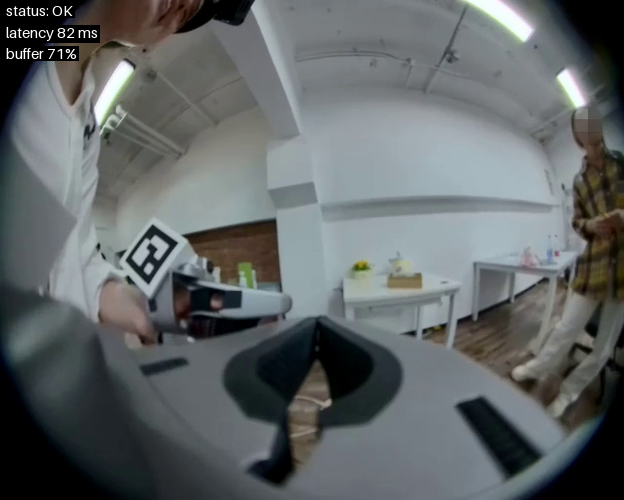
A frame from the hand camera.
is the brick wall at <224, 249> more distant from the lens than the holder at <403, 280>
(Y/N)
Y
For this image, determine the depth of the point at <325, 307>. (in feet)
4.0
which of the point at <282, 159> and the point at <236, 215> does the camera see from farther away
point at <236, 215>
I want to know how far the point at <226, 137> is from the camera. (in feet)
5.0
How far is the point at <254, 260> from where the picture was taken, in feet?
5.1
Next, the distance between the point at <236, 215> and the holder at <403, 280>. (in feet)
5.3
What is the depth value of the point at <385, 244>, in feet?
4.4
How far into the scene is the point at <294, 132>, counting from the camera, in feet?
3.7
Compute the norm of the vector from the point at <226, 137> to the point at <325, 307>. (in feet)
7.8
